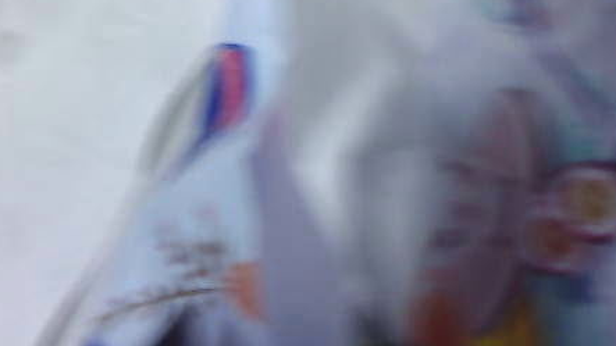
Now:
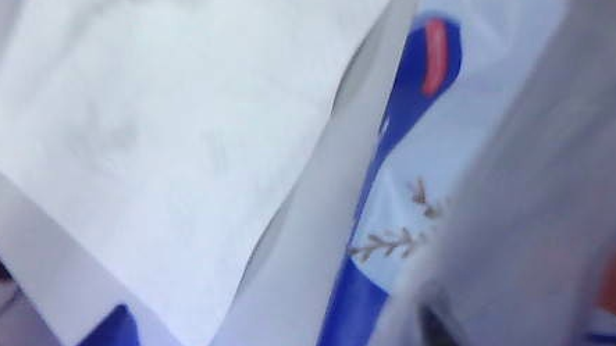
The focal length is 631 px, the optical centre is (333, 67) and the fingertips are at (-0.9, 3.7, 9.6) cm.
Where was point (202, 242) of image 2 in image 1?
out of view
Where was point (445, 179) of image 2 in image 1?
[205, 222]
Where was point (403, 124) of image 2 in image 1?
[180, 165]
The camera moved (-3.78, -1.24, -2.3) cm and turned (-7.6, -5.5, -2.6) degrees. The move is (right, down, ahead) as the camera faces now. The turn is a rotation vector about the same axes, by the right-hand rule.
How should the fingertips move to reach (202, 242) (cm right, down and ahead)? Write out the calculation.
Same point in image 1: out of view, so can't triangulate
Estimated depth ~ 23.2 cm
Right of the camera = (x - centre x) * depth / focal length = (202 - 333) * 23.2 / 631 = -4.8 cm
Down from the camera = (y - centre y) * depth / focal length = (242 - 67) * 23.2 / 631 = 6.4 cm
From the fingertips = (right, down, depth) - fingertips = (-4.8, 6.4, 23.2) - (-0.9, 3.7, 9.6) = (-3.9, 2.7, 13.6) cm
Would closing now pinch that exact spot? no
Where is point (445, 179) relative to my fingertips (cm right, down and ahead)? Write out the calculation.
Same point in image 1: (205, 222)
Lens distortion: small
Corrected for the turn = (205, 222) rotated by (7.6, 5.5, 2.6) degrees = (265, 130)
Disparity in x = 265 - 445 = -180 px
Pixels from centre = 265 - 333 = -68 px
Depth = (focal length * move right - pixels from centre * move ahead) / disparity = (631 * (-3.78) - (-68) * (-2.3)) / (-180) = (-2385.18 - 156.4) / (-180) = -2541.58 / (-180) = 14.1 cm
Right of the camera = (x - centre x) * depth / focal length = (445 - 333) * 14.1 / 631 = 2.5 cm
Down from the camera = (y - centre y) * depth / focal length = (179 - 67) * 14.1 / 631 = 2.5 cm
From the fingertips = (right, down, depth) - fingertips = (2.5, 2.5, 14.1) - (-0.9, 3.7, 9.6) = (3.4, -1.2, 4.5) cm
Would closing now pinch that exact spot? no
